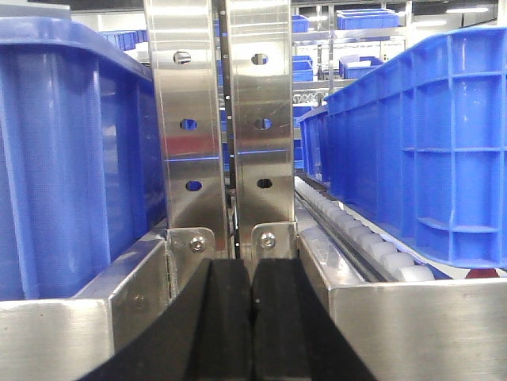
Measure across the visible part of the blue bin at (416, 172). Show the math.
True size ~ 15.0 cm
Edge pixels: (416, 44), (416, 249)
Size in the image = 249 - 44 = 205 px
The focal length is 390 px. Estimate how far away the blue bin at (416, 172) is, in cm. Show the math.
Depth = focal length * true size / size in the image = 390 * 15.0 / 205 = 28.5 cm
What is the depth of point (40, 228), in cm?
23.4
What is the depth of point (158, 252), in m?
0.291
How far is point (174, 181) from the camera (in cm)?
30.6
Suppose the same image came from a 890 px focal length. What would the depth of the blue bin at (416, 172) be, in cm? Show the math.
Depth = focal length * true size / size in the image = 890 * 15.0 / 205 = 65.1 cm
